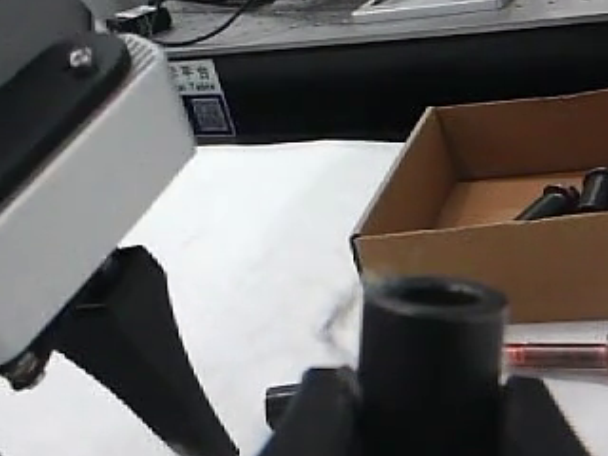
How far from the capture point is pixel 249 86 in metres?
0.728

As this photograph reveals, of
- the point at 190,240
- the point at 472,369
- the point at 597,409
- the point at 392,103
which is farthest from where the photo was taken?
the point at 392,103

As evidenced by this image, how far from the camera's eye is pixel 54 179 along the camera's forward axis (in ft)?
0.530

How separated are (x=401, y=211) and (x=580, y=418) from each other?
0.156 metres

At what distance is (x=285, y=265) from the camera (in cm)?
49.5

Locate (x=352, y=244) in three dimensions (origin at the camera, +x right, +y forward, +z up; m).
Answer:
(0.021, 0.396, -0.007)

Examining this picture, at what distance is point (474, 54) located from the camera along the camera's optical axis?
0.609 m

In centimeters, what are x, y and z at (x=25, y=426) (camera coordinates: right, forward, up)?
(-12.1, 42.9, -8.7)

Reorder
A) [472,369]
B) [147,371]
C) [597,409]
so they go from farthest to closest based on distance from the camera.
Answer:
[597,409]
[147,371]
[472,369]

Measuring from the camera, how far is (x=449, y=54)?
2.029 ft

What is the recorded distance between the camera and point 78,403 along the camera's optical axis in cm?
43.4

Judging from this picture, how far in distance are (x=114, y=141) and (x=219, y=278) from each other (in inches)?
13.61

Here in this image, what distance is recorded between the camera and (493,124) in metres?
0.498

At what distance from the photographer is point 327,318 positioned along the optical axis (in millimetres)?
435

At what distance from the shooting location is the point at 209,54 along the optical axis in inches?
28.90

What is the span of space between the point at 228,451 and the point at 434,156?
25.6 cm

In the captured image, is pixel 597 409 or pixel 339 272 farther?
pixel 339 272

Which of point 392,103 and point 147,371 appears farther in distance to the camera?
point 392,103

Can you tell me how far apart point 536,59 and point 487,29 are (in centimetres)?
3.9

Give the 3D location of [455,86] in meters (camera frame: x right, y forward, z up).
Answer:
(0.104, 0.629, 0.098)

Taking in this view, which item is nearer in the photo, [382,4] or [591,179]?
[591,179]

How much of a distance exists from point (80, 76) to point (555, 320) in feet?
0.884

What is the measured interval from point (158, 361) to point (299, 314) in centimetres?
19.1
